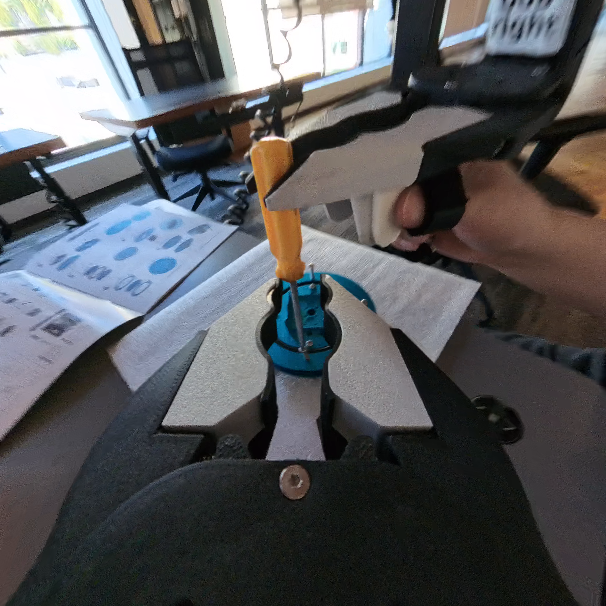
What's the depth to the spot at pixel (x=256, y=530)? about 0.044 m
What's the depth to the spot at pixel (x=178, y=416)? about 0.066 m
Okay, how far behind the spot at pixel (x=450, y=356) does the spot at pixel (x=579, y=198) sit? about 0.577 m
